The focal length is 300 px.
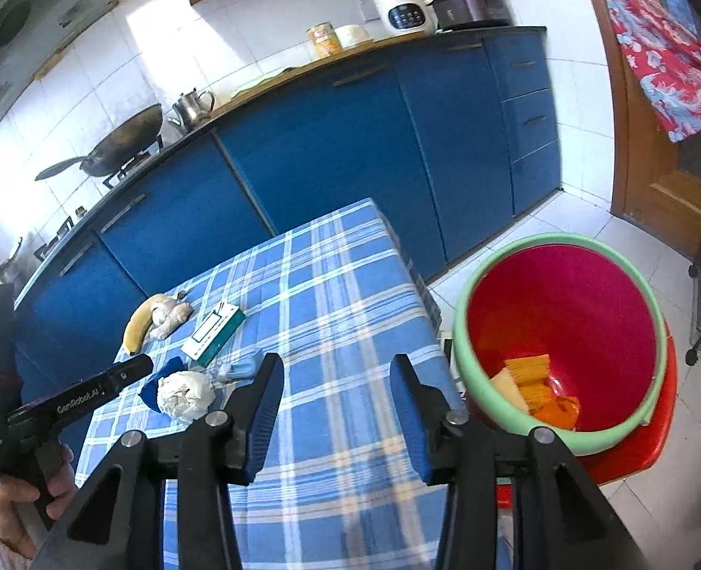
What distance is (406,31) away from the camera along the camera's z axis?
0.67m

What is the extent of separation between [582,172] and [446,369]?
1332 millimetres

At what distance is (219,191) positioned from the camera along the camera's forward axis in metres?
0.62

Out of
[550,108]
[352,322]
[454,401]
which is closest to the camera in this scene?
[454,401]

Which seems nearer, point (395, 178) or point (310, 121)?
point (310, 121)

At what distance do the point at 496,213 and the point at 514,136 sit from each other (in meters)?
0.31

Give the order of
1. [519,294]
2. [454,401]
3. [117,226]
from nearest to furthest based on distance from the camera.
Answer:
[454,401]
[519,294]
[117,226]

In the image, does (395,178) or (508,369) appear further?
(395,178)

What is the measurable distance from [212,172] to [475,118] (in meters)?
0.78

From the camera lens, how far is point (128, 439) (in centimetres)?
5.8

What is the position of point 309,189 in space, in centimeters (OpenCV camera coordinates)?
(-10.1, -23.5, 70.5)

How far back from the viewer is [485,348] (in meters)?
0.37

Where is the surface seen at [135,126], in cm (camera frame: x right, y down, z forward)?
(-58.2, -43.6, 57.3)

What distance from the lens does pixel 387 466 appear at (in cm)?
18.2

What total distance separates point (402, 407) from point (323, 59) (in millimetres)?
725

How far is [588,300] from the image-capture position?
0.30 m

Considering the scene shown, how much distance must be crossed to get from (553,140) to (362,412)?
1.34 m

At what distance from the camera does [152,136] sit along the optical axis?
67.4 centimetres

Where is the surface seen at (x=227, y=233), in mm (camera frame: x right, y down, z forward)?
(-298, -125, 678)

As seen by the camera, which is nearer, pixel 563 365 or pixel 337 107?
pixel 563 365

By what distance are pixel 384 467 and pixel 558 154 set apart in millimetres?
1418

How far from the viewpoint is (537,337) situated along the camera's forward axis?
0.39 meters

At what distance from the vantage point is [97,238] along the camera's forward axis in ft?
1.74
